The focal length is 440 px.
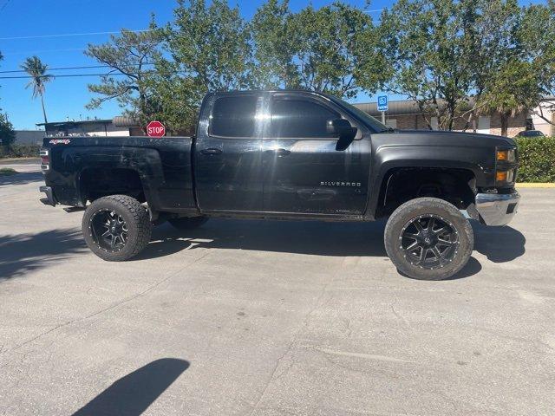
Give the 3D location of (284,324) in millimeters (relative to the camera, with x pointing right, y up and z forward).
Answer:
(62, -973, 3697)

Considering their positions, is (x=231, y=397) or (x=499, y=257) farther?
(x=499, y=257)

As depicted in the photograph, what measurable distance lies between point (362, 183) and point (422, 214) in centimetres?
70

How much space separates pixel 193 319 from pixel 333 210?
197 cm

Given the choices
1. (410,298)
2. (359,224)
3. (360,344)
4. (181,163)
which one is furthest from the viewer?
(359,224)

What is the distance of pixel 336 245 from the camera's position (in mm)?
6141

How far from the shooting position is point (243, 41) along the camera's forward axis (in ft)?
55.7

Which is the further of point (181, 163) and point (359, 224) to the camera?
point (359, 224)

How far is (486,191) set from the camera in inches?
180

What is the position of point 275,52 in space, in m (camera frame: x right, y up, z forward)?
(-0.08, 5.48, 15.60)

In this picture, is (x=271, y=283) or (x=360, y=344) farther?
(x=271, y=283)

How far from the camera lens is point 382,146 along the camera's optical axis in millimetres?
4637

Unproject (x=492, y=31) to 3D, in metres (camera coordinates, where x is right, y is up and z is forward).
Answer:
(6.09, 5.01, 12.57)

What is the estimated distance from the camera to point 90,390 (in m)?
2.80

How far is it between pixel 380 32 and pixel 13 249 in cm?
1180

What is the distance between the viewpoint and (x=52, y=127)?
45.7 m

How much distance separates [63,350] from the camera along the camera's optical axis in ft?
10.9

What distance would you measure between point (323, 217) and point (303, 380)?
2363mm

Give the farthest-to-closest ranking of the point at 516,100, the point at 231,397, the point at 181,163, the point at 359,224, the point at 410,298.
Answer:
the point at 516,100 → the point at 359,224 → the point at 181,163 → the point at 410,298 → the point at 231,397

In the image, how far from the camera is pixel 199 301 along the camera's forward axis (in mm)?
4246

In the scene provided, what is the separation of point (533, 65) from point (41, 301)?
46.6ft

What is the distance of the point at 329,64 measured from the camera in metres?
15.3

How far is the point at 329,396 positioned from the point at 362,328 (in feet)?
3.23
